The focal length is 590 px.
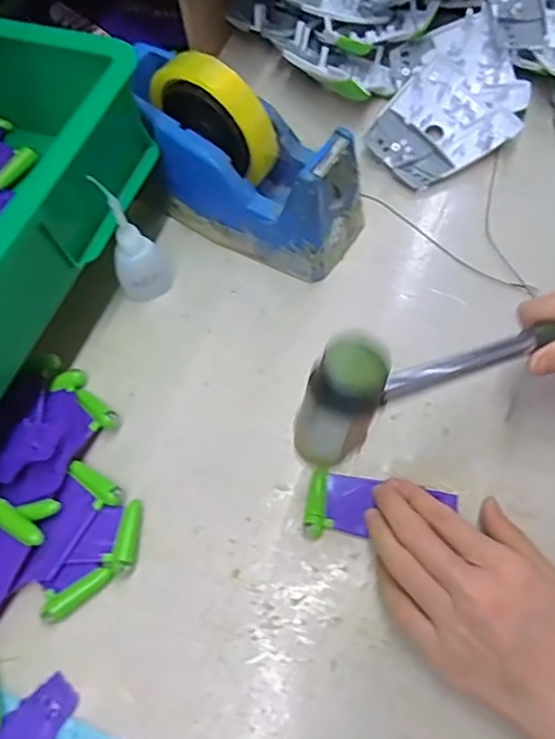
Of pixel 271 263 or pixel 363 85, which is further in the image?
pixel 363 85

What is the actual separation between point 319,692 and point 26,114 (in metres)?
0.429

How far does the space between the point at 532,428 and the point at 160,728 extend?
0.925 feet

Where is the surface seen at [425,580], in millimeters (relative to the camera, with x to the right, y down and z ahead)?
(77, 110, 306)

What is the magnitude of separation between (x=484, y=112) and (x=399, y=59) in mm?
94

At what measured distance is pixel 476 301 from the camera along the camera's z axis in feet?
1.393

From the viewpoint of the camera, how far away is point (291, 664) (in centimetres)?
32.6

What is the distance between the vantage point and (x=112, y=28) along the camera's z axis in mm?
563

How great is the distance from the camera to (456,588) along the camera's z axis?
297 mm

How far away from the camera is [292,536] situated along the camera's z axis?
1.177 ft

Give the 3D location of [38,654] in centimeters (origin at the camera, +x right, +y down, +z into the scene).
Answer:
(-13.5, 16.1, 33.4)

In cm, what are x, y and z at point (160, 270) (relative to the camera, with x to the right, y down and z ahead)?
(-8.5, -7.2, 42.7)

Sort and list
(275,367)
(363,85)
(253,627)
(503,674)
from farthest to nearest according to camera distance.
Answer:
1. (363,85)
2. (275,367)
3. (253,627)
4. (503,674)

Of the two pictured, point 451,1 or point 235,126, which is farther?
point 451,1

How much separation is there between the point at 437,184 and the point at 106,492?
0.342 m

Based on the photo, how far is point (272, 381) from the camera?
0.406m

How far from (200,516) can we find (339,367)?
0.541 feet

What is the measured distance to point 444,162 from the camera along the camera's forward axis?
47.5 cm

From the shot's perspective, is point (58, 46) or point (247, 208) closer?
point (58, 46)

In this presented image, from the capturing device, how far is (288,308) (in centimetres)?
43.5

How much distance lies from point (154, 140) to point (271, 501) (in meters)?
0.261

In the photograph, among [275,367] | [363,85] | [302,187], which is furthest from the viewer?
[363,85]

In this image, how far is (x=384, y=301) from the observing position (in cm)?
43.6
